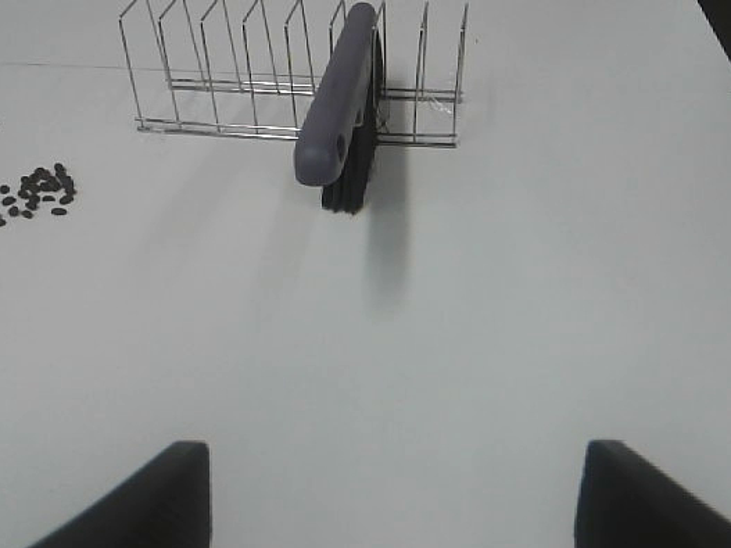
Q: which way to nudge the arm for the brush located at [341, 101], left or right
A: That's left.
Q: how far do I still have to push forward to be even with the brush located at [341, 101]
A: The brush located at [341, 101] is 0.370 meters ahead.
